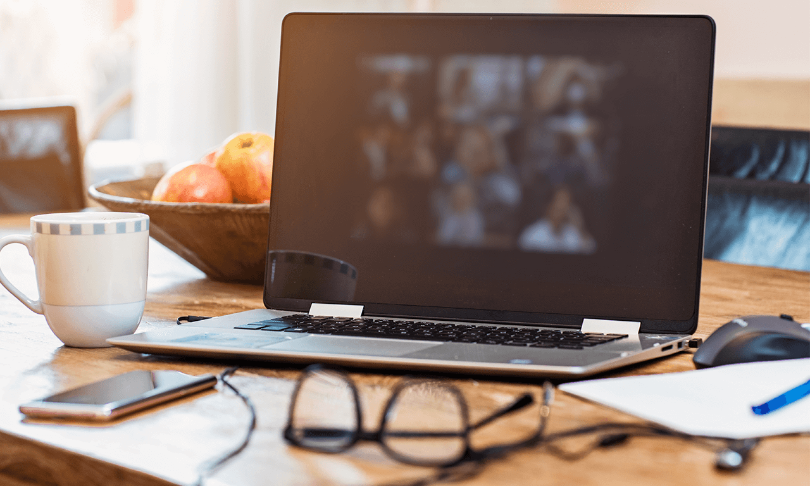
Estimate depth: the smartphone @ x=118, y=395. 0.696 m
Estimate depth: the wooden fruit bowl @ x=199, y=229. 1.013 m
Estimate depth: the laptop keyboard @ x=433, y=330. 0.837 m
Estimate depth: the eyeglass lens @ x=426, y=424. 0.665 m
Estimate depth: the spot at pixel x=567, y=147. 0.859 m
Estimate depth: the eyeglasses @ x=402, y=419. 0.672 m
